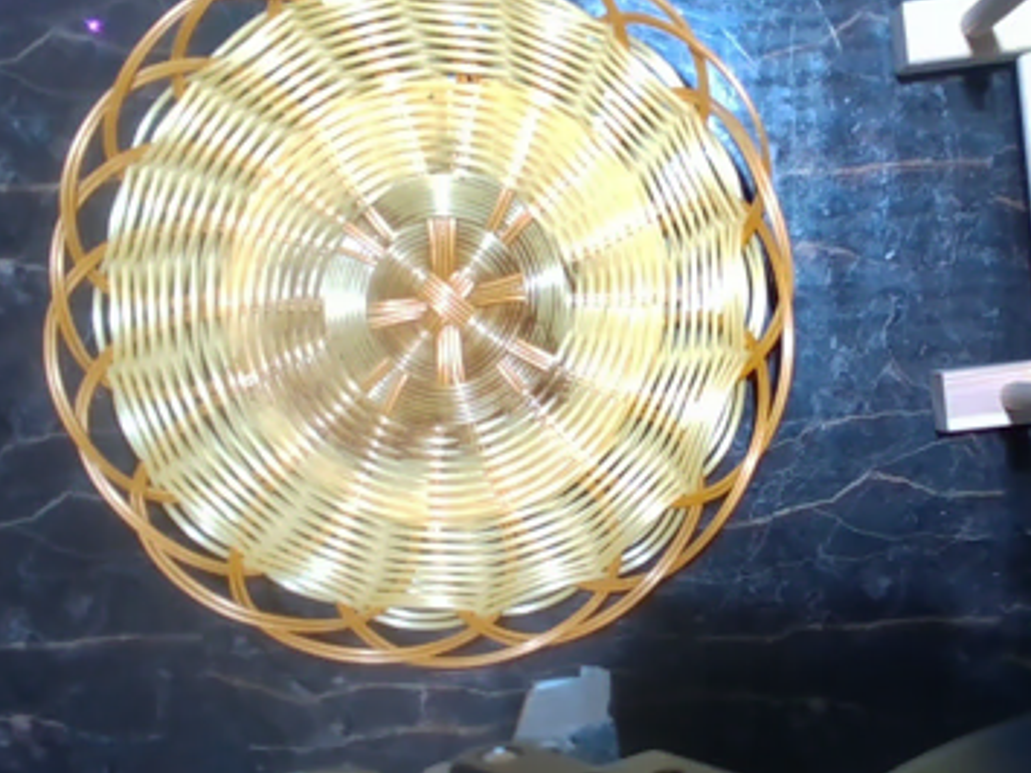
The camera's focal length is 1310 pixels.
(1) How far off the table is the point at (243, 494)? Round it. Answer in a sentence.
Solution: Its height is 2 cm.
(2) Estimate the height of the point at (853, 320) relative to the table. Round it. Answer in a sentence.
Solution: It's 0 cm up.
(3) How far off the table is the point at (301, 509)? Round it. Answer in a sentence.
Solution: It's 2 cm up.
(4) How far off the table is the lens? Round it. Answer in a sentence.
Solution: The camera is at 42 cm.
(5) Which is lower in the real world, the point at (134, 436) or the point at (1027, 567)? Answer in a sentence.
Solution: It's the point at (1027, 567).
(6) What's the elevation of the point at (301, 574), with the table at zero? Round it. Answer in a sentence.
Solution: Its height is 3 cm.
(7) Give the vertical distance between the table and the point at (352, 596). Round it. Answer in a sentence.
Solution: Its height is 3 cm.
